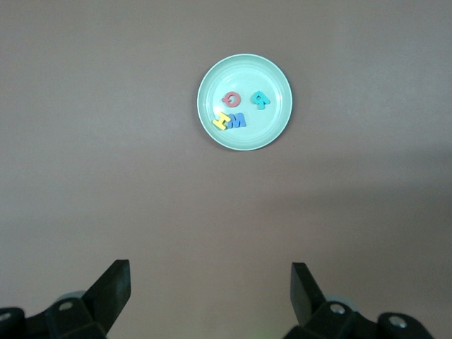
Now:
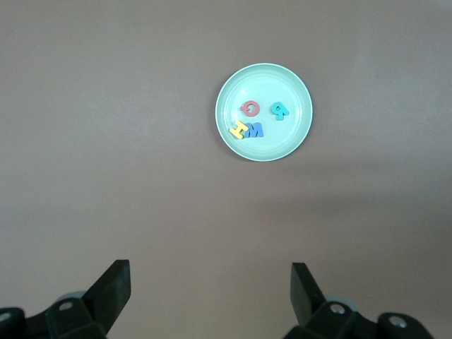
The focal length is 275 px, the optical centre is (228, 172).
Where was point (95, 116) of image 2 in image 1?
[82, 115]
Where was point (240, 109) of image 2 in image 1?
[222, 100]
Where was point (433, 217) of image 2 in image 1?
[419, 197]
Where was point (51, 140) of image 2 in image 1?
[42, 142]
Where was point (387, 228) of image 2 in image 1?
[374, 210]
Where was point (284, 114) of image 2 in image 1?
[265, 102]
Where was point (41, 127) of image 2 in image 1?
[31, 129]
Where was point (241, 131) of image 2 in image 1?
[224, 122]
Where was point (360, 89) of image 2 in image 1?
[339, 74]
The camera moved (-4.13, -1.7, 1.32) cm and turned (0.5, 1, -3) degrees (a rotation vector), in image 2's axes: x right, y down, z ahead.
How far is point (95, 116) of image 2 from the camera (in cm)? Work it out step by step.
In image 1: (82, 115)
Lens distortion: small
Corrected for the turn = (82, 115) rotated by (-0.5, -1, 3) degrees = (79, 109)
Parallax in x = 79 - 95 = -16 px
Pixels from centre = 79 - 228 = -149 px
Depth = (focal length * move right - pixels from centre * move ahead) / parallax = (275 * (-4.13) - (-149) * 1.32) / (-16) = (-1135.75 - (-196.68)) / (-16) = -939.07 / (-16) = 58.7 cm
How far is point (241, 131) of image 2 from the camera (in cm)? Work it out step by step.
In image 1: (224, 122)
Lens distortion: small
Corrected for the turn = (224, 122) rotated by (-0.5, -1, 3) degrees = (222, 124)
Parallax in x = 222 - 241 = -19 px
Pixels from centre = 222 - 228 = -6 px
Depth = (focal length * move right - pixels from centre * move ahead) / parallax = (275 * (-4.13) - (-6) * 1.32) / (-19) = (-1135.75 - (-7.92)) / (-19) = -1127.83 / (-19) = 59.4 cm
